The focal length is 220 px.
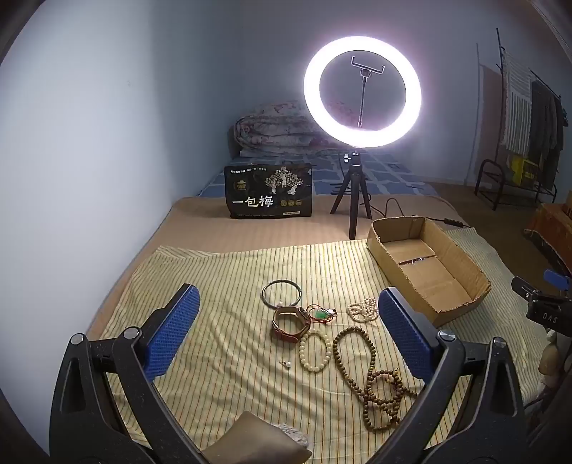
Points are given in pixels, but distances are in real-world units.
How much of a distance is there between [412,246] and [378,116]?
0.30 metres

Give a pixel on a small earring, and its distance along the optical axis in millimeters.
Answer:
[285, 364], 264 millimeters

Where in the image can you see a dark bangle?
(281, 293)

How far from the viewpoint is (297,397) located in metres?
0.22

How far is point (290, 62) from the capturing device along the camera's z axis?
1236mm

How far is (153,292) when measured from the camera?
0.37 meters

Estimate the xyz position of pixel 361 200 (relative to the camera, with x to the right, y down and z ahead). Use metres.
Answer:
(0.245, -0.080, 0.690)

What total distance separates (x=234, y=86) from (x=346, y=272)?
134.9 cm

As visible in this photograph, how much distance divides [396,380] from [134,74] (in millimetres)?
847

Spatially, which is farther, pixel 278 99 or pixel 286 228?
pixel 278 99

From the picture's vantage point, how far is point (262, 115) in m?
1.11

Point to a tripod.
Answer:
(361, 96)

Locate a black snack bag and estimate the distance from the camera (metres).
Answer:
[270, 191], 0.580 metres

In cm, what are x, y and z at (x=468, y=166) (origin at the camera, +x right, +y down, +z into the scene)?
(185.3, -59.7, 161.6)

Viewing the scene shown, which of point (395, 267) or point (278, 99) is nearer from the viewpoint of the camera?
point (395, 267)

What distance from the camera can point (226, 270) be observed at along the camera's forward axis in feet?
1.41

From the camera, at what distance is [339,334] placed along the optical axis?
295mm

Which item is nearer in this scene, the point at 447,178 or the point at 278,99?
the point at 278,99

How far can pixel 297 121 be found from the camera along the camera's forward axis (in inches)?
44.78

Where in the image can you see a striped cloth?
(222,286)

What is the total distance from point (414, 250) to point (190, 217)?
2.021 ft

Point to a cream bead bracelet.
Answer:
[315, 351]

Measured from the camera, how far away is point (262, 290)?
1.265ft
